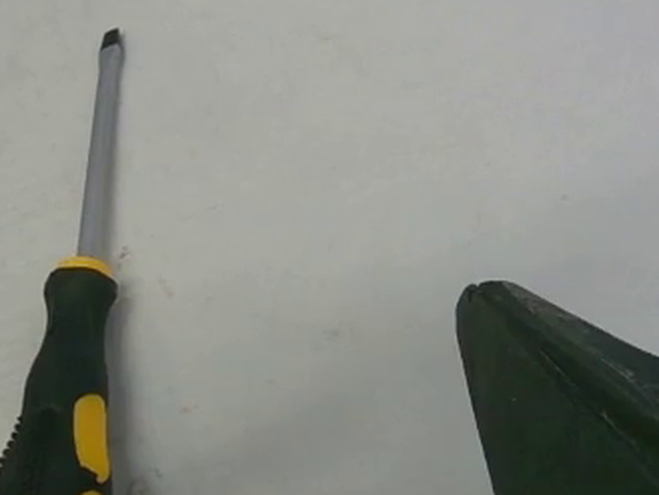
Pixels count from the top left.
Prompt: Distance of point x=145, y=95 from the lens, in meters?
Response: about 0.286 meters

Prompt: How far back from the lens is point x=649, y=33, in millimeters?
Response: about 296 millimeters

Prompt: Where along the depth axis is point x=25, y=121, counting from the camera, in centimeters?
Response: about 28.2 centimeters

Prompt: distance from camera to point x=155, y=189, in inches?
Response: about 10.6 inches

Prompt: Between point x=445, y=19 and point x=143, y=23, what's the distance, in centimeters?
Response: about 10.6 centimeters

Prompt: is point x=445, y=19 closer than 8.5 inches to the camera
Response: no

